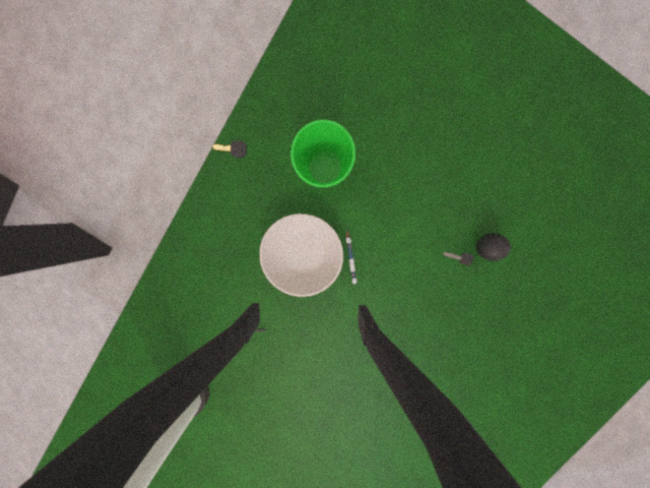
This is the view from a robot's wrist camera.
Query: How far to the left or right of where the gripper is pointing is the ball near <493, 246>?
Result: It comes to 28.1 centimeters right.
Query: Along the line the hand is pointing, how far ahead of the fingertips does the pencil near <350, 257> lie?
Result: Around 26.2 centimeters forward.
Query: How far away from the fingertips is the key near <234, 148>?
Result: About 35.6 centimeters from the key near <234, 148>.
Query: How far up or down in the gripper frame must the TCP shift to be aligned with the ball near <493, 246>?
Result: Roughly 1.1 centimeters up.
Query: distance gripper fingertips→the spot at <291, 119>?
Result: It's 35.6 centimeters.
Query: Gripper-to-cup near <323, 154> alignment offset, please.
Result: That's 0.7 centimeters right and 16.5 centimeters up.
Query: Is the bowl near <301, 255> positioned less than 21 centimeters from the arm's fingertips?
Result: Nope.
